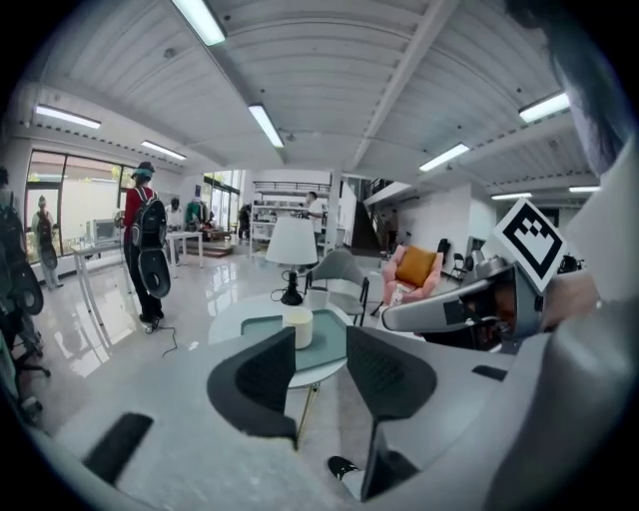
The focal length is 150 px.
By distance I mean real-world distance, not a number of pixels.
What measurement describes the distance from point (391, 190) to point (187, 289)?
6.253 metres

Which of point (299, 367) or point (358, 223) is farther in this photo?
point (358, 223)

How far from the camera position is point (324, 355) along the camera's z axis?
1.149ft

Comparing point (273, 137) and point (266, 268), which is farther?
point (266, 268)

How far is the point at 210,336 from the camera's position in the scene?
13.85 inches

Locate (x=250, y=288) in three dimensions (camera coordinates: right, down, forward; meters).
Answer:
(-1.114, 0.550, 2.270)

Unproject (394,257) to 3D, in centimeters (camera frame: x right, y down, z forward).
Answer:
(100.6, 4.2, 188.5)

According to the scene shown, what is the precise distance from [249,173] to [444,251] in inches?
280.61

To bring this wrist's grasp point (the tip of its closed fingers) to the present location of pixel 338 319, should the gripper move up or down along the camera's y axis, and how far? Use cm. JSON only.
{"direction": "down", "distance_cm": 18.4}

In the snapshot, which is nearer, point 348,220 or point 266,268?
point 266,268

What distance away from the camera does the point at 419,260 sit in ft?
5.414

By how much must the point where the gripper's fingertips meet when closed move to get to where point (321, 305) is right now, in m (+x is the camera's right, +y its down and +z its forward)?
(0.002, 0.151, 0.472)

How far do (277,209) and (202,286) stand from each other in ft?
7.920

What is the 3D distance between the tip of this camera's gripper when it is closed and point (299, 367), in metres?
0.294

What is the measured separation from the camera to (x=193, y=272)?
2.441 meters

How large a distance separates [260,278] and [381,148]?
3.707m

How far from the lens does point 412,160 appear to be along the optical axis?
291.5 cm

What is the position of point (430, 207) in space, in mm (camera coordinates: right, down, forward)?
(3880, -1669, 4423)

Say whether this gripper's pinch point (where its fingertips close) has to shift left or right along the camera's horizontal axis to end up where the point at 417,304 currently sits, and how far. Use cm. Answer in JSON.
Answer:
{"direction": "right", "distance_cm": 8.1}

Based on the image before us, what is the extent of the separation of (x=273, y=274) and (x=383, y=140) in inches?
133.97

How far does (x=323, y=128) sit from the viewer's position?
7.594 ft

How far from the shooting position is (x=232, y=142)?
2.608m

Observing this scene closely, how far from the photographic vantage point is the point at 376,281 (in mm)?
3187

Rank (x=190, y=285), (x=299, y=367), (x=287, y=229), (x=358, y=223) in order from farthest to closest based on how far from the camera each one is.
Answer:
(x=358, y=223) → (x=190, y=285) → (x=287, y=229) → (x=299, y=367)

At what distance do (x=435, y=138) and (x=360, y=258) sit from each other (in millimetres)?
3624

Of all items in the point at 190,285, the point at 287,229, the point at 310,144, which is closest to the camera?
the point at 287,229

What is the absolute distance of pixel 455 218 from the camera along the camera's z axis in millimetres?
3442
